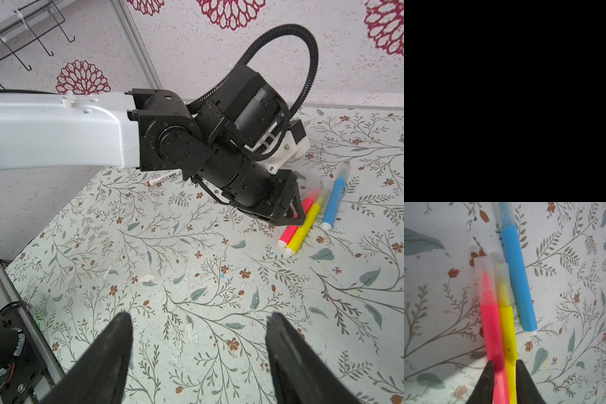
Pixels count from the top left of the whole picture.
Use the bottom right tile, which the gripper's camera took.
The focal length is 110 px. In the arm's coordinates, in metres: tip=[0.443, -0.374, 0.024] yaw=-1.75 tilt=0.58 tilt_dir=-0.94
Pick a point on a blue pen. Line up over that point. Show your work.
Blue pen: at (517, 280)
Going straight down, the gripper lands at: (503, 363)
Offset right in the picture ~ 0.017 m
Offset up in the picture ~ 0.069 m
Picture right, in the arm's axes = (cos(yaw), sin(yaw)) = (cos(-1.75), sin(-1.75)) = (-0.178, -0.984)
Picture up, in the arm's axes = (-sin(yaw), cos(yaw)) = (0.984, -0.178)
Move = offset right * picture right + offset up * picture up = 0.017 * (-0.178, -0.984) + 0.069 * (0.984, -0.178) = (0.065, -0.029) m
Target = tip + move = (0.443, -0.374) + (0.065, -0.029) = (0.508, -0.403) m
Length of the move = sqrt(0.065**2 + (-0.029)**2) = 0.071 m
Lined up already (within 0.02 m)? 0.071 >= 0.02, so no
